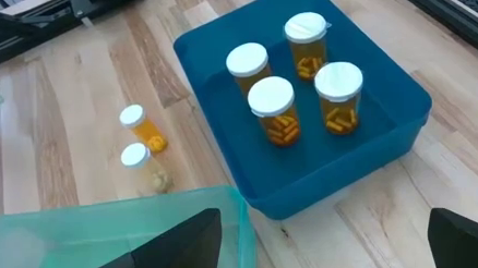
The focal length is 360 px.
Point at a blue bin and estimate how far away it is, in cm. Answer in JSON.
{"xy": [273, 174], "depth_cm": 37.8}
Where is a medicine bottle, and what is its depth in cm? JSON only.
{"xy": [270, 97], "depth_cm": 34.3}
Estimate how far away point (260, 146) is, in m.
0.40
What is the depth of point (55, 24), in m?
0.61
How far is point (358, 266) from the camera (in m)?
0.31
